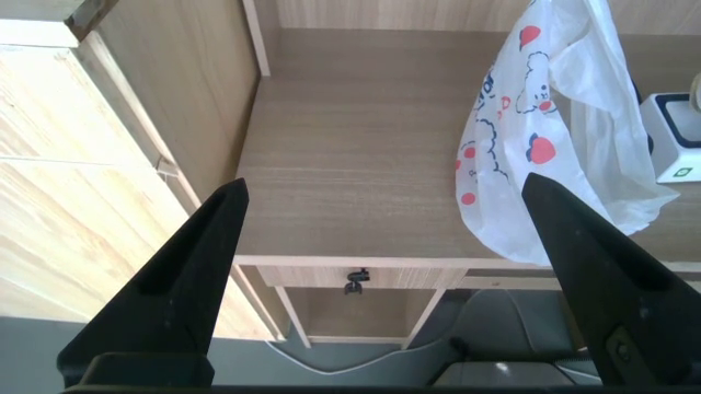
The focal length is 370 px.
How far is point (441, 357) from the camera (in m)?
1.04
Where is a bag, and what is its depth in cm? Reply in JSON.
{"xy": [559, 142], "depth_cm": 34.9}
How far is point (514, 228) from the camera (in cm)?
39.4
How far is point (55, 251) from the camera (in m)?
0.57
